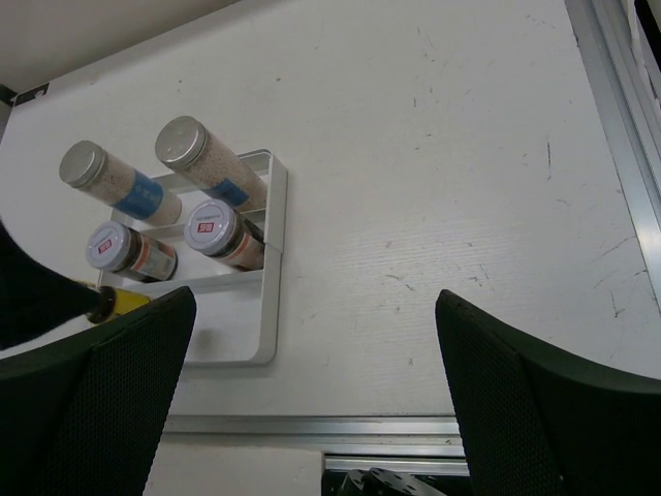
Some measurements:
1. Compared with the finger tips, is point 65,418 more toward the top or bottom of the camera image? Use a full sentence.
Point 65,418 is closer to the bottom edge than the finger tips.
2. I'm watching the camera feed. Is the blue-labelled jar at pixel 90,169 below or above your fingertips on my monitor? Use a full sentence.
The blue-labelled jar at pixel 90,169 appears above the fingertips in the frame.
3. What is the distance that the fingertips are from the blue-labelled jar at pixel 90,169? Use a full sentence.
The Euclidean distance from the gripper fingertips to the blue-labelled jar at pixel 90,169 is 42.8 centimeters.
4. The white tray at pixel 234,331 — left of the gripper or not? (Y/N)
Y
